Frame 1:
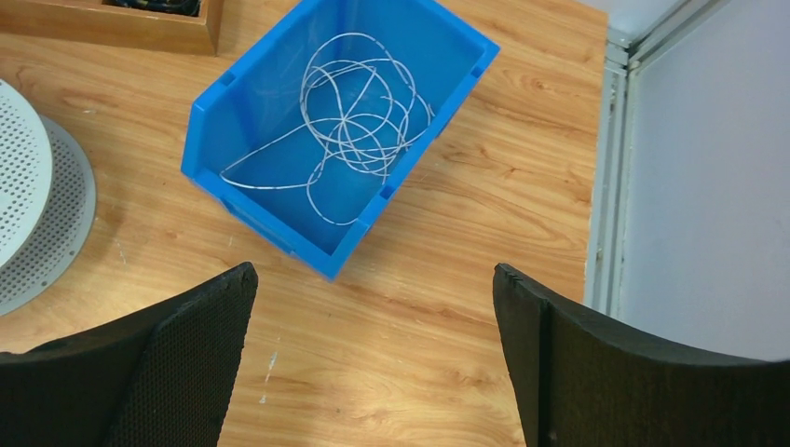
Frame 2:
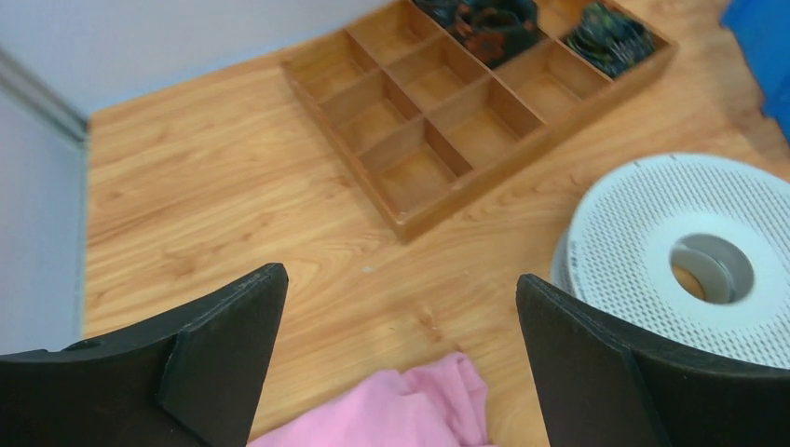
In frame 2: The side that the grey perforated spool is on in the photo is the right.
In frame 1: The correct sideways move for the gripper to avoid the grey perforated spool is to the right.
